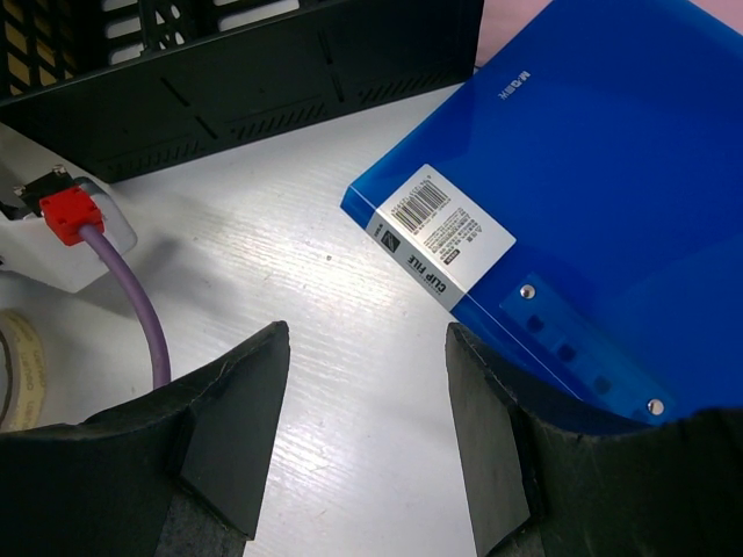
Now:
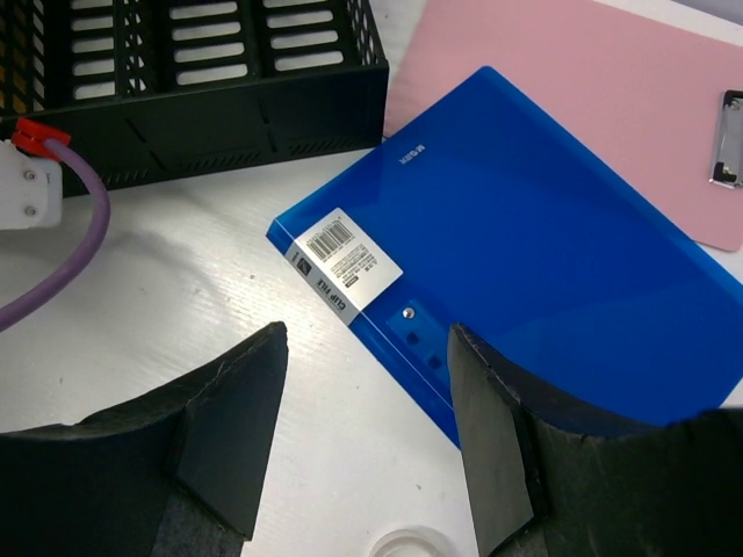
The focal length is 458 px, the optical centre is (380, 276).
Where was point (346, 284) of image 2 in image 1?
[445, 261]
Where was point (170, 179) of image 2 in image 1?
[223, 148]
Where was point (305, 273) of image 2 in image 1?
[393, 249]
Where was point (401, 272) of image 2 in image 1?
[513, 239]
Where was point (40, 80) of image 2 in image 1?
[69, 48]
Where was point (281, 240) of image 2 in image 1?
[360, 211]
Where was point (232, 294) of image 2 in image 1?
[307, 280]
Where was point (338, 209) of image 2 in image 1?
[426, 166]
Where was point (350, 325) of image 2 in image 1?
[452, 310]
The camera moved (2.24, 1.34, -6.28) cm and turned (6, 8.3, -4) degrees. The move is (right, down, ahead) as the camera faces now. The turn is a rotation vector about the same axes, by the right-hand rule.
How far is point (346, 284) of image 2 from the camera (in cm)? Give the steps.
Same point in image 1: (445, 261)
Lens distortion: small
With the camera's turn undone = (445, 261) rotated by (-6, -8.3, 4) degrees = (377, 311)
Disparity in x = 377 - 346 = 31 px
Pixels from centre = 377 - 380 = -3 px
Depth = (focal length * move right - pixels from centre * move ahead) / disparity = (458 * 2.24 - (-3) * (-6.28)) / 31 = (1025.92 - 18.84) / 31 = 1007.08 / 31 = 32.5 cm
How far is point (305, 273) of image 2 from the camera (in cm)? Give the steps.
Same point in image 1: (393, 249)
Lens distortion: small
With the camera's turn undone = (393, 249) rotated by (-6, -8.3, 4) degrees = (327, 296)
Disparity in y = 296 - 273 = 23 px
Pixels from centre = 296 - 276 = 20 px
Depth = (focal length * move down - pixels from centre * move ahead) / disparity = (458 * 1.34 - 20 * (-6.28)) / 23 = (613.72 - (-125.6)) / 23 = 739.32 / 23 = 32.1 cm
